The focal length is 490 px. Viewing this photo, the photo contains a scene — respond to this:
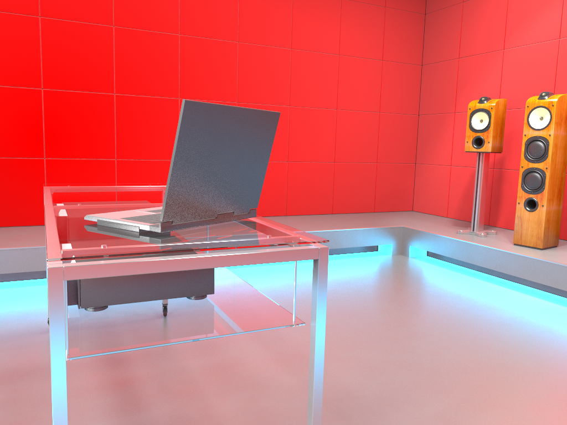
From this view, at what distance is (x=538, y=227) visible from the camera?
330 centimetres

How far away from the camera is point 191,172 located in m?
1.06

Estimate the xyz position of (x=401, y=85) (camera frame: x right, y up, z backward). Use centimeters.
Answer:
(119, 128, -493)

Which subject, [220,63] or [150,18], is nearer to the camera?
[150,18]

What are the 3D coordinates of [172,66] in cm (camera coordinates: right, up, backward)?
(-89, 117, -393)

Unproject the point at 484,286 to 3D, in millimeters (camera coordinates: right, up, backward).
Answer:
(1342, -496, -3273)

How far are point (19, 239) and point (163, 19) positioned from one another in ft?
6.50

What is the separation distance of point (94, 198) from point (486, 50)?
3.81 metres

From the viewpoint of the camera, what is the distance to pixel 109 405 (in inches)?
65.5

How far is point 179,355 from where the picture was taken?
6.80 feet

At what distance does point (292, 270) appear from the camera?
3546 millimetres

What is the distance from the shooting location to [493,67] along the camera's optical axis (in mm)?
4228

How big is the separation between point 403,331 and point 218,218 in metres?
1.54

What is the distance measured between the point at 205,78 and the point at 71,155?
1.22 meters

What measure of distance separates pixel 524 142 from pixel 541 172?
9.4 inches

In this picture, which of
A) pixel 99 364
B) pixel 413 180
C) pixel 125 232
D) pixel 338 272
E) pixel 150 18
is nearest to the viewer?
pixel 125 232

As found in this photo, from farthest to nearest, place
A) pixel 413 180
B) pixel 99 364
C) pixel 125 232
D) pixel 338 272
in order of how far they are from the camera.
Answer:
pixel 413 180 → pixel 338 272 → pixel 99 364 → pixel 125 232

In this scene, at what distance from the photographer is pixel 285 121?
443 centimetres

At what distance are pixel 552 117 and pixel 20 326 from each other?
10.9 feet

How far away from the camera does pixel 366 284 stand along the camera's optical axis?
128 inches

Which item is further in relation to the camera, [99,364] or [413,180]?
[413,180]

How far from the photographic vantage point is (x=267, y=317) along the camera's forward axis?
118 centimetres

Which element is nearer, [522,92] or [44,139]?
[44,139]
